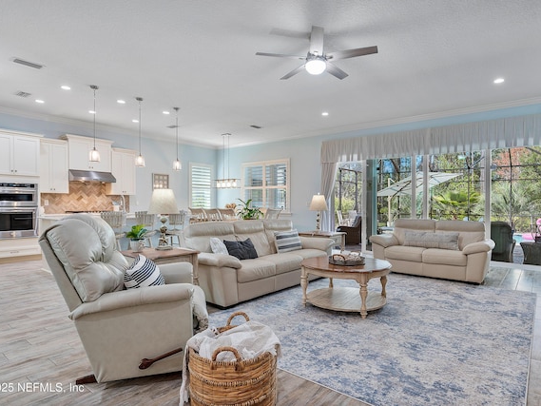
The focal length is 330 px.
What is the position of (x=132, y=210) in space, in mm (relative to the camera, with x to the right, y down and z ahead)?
(-3486, 192, 8490)

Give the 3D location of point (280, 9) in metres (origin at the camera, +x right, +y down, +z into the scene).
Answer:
(0.10, -1.75, 2.97)

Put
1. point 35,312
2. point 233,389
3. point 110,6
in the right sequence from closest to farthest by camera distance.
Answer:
point 233,389
point 110,6
point 35,312

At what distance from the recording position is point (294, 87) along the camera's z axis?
16.5ft

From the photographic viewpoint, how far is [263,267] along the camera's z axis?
4.03m

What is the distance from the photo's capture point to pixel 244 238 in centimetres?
473

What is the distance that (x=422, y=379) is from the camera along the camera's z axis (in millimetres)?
2183

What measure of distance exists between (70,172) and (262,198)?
466 centimetres

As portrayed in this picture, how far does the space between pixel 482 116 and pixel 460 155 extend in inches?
30.2

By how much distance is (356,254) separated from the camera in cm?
382

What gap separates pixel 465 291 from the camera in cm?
430

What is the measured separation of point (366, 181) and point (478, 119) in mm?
2463

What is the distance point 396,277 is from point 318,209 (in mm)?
1900

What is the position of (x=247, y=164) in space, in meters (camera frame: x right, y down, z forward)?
(-0.67, -1.16, 9.80)

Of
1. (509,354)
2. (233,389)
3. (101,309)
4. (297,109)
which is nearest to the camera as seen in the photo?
(233,389)

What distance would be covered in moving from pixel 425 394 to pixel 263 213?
6762 millimetres

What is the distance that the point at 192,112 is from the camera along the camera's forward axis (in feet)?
21.7

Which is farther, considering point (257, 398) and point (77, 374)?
point (77, 374)

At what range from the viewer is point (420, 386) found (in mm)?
2105

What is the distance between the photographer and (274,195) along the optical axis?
9190 millimetres

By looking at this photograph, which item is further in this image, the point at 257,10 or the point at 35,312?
the point at 35,312

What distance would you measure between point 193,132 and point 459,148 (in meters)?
6.07

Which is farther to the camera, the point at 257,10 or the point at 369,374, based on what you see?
the point at 257,10
